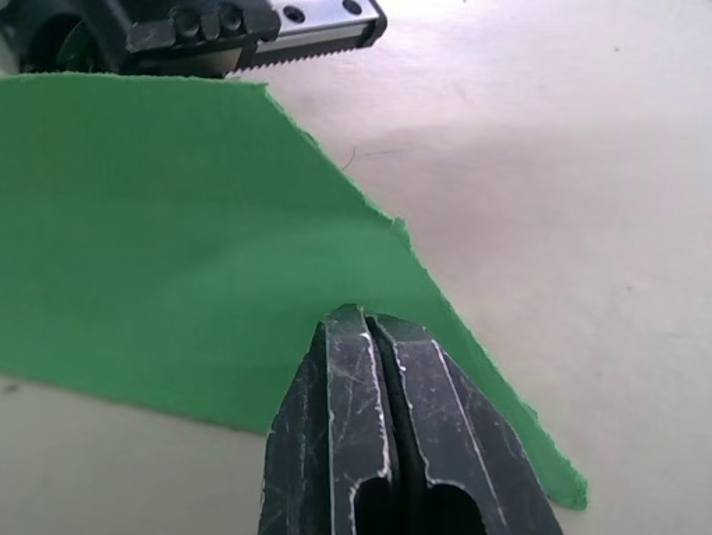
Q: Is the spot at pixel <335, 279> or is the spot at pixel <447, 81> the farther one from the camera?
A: spot at pixel <447, 81>
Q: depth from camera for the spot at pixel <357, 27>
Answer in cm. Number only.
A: 14.8
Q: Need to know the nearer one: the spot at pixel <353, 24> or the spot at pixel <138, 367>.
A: spot at pixel <138, 367>
